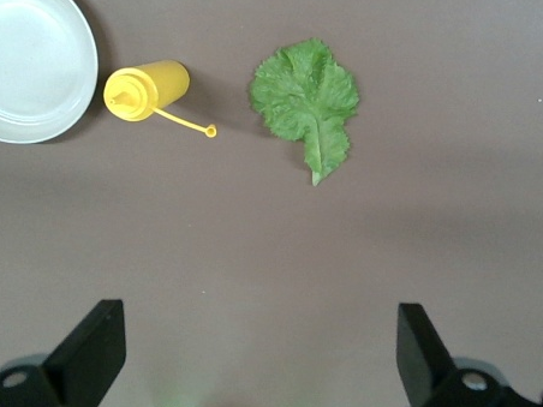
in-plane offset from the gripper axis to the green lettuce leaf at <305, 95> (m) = 0.025 right; 0.073 up
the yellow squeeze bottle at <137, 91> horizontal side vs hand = left
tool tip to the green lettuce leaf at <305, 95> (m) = 0.386
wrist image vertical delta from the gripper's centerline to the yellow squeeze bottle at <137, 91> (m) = 0.077 up
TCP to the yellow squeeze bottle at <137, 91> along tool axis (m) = 0.247
